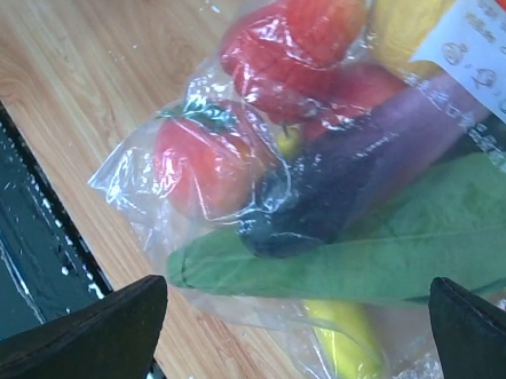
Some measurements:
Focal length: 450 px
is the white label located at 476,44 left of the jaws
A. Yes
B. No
B. No
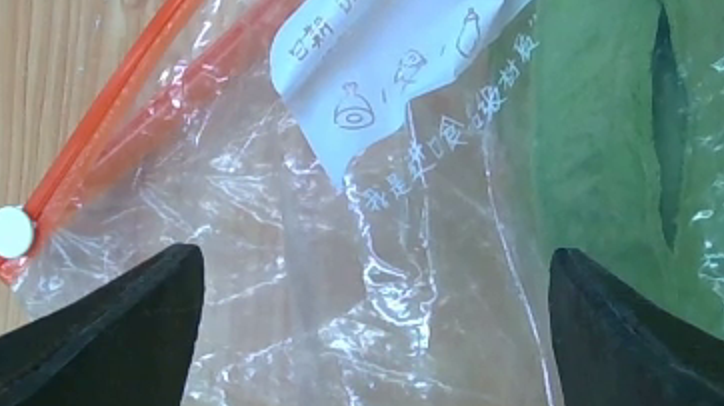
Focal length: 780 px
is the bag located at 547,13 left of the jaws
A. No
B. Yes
A. No
